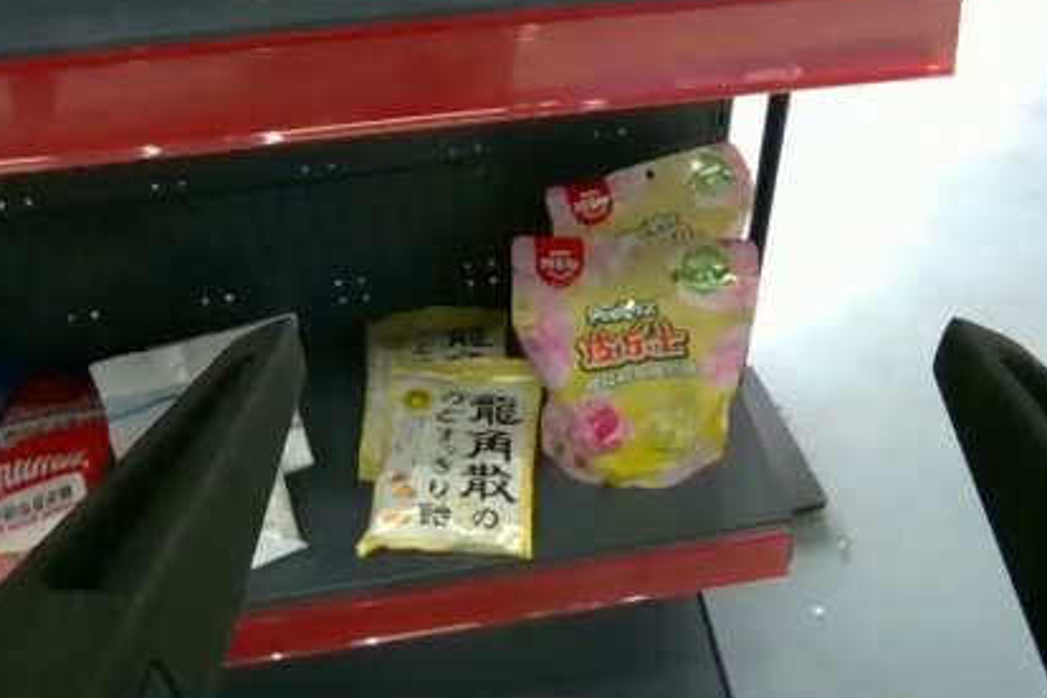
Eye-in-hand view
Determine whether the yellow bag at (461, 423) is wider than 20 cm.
No
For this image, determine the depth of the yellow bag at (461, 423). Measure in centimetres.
Around 69.5 cm
